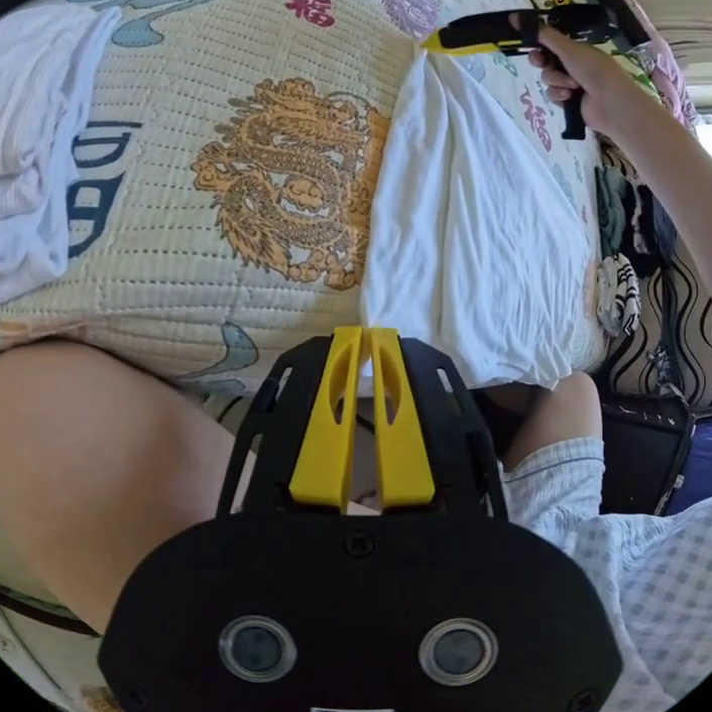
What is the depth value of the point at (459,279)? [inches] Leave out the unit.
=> 8.7
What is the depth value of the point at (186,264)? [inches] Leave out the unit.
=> 4.7
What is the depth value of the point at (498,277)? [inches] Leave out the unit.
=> 10.4
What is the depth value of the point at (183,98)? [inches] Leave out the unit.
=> 3.9
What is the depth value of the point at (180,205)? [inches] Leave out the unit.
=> 4.4
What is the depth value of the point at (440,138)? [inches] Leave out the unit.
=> 7.3
